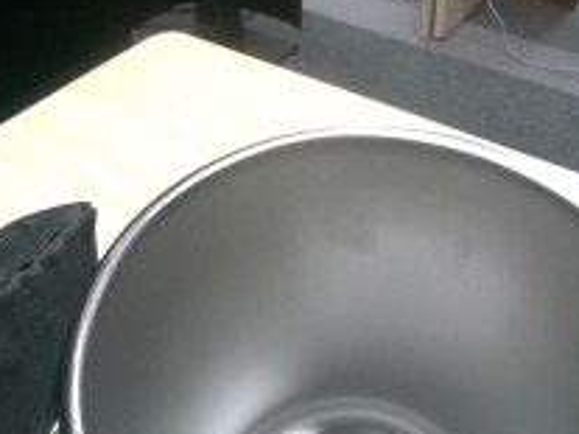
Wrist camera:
Query: What's the distance between the steel cup at (x=392, y=323) and point (x=429, y=429)? Give it in inches.
Result: 0.8
Query: Range to the steel cup at (x=392, y=323)? Give it in inches.
Result: 4.1
Query: What's the spatial distance between point (x=269, y=133) and point (x=149, y=141)? Give it in inches.
Result: 3.4
Query: Distance, point (x=43, y=189) to point (x=88, y=54)? Give it in inches.
Result: 28.7
Query: Quick one: depth of point (x=43, y=189)? Give it in inches.
Result: 15.9
Query: What's the z-distance of point (x=272, y=37) from the camera? Give it in inches.
Result: 68.7
Query: Depth estimate for point (x=269, y=133), please. Give it in inches.
Result: 17.1
Query: Point (x=429, y=429) vs point (x=253, y=88), which is nearer the lens?
Result: point (x=429, y=429)
